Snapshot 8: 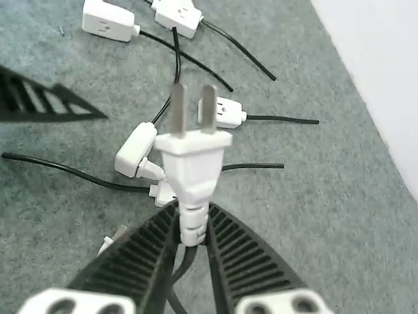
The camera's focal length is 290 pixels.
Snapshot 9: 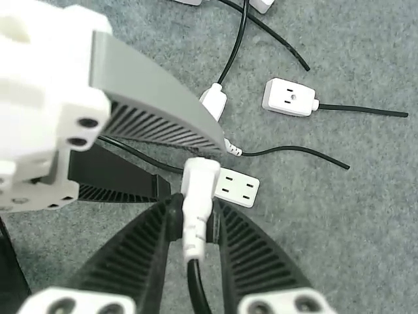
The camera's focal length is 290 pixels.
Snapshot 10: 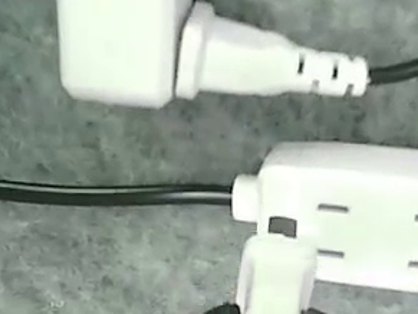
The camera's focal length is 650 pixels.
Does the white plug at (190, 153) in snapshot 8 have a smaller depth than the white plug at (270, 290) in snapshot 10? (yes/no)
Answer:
Yes.
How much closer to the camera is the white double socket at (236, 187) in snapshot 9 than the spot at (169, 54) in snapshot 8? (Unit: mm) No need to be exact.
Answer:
64 millimeters.
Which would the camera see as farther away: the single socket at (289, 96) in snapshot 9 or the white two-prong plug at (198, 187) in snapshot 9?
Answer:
The single socket.
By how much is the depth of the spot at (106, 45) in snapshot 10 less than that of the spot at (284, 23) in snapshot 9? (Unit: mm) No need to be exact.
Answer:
192 millimeters.
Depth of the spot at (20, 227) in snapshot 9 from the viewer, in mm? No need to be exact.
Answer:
261 millimeters.
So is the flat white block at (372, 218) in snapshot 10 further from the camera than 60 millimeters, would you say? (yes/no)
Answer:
Yes.
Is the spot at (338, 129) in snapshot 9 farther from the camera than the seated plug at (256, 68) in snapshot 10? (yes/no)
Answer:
Yes.
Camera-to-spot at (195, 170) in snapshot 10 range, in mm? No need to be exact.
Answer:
169 millimeters.
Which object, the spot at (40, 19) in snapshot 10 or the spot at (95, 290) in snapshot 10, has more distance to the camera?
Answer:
The spot at (95, 290) in snapshot 10.
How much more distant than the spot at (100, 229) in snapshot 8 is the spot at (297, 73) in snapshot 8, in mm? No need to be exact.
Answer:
160 millimeters.
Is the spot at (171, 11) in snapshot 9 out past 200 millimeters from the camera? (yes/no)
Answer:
Yes.
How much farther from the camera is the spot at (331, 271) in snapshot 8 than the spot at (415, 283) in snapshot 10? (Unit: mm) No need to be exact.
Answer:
218 millimeters.
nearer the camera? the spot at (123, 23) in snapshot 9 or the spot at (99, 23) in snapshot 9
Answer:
The spot at (99, 23) in snapshot 9.
